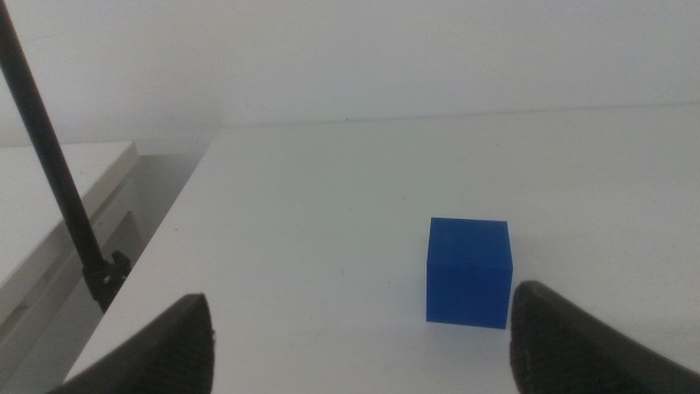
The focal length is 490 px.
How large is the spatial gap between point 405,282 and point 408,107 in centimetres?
31.0

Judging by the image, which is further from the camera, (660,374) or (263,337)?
(263,337)

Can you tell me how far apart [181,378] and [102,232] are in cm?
54.4

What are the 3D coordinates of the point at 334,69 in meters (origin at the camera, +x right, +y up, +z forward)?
(-0.019, 0.155, 0.602)

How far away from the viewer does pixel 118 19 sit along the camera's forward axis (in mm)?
585

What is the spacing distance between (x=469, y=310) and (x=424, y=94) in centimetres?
35.5

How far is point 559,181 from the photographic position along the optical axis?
0.474 meters

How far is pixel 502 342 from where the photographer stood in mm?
314

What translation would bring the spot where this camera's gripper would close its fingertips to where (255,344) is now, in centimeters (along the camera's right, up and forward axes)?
(-6.7, -6.7, 21.1)

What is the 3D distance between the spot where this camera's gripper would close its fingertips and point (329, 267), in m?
0.276

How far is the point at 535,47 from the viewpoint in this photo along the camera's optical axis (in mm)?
577

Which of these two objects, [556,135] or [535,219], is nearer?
[535,219]

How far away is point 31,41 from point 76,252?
289 millimetres

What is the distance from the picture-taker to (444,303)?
0.321 metres

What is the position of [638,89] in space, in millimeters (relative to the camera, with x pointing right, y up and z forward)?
(345, 129, 595)

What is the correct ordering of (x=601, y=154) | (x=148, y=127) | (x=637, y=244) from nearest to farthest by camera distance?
(x=637, y=244) → (x=601, y=154) → (x=148, y=127)

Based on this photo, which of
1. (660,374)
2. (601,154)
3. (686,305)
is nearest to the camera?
(660,374)

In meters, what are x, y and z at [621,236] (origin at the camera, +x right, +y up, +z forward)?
(0.214, -0.032, 0.393)

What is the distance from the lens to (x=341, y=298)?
1.185 feet

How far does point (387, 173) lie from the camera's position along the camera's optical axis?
1.697 feet

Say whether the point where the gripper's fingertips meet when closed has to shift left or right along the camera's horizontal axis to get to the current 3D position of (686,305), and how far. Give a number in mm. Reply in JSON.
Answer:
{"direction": "right", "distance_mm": 216}

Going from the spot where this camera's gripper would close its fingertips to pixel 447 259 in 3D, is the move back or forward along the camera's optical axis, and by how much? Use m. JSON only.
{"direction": "forward", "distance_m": 0.186}

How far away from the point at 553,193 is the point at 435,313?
20.0 cm

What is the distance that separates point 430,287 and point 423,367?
0.158ft

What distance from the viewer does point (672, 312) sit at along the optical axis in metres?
0.321

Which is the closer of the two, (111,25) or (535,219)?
(535,219)

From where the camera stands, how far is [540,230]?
41.1 cm
